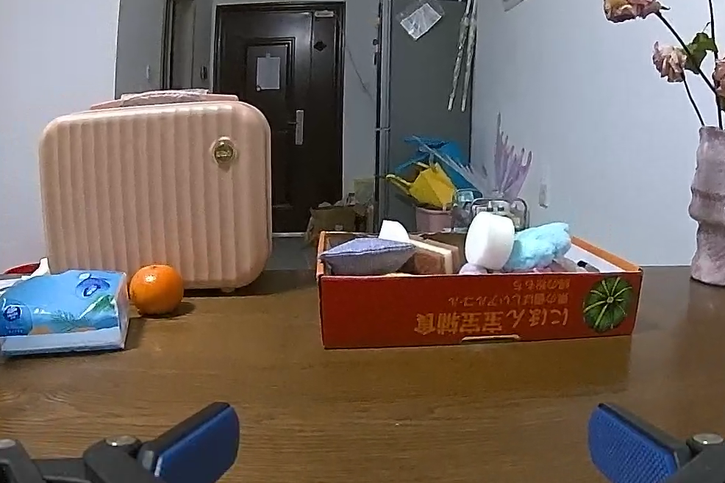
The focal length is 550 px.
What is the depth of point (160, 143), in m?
0.601
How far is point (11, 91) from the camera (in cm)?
231.3
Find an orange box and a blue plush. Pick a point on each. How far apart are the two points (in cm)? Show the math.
Orange box: at (408, 309), depth: about 51.3 cm
Blue plush: at (363, 256), depth: about 54.3 cm
Gap across the image: about 6.7 cm
Depth gap = 54.3 - 51.3 = 3.0 cm
Total distance = sqrt(gap across the image^2 + depth gap^2) = sqrt(6.7^2 + 3.0^2) = 7.3 cm
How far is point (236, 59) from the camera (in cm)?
455.8
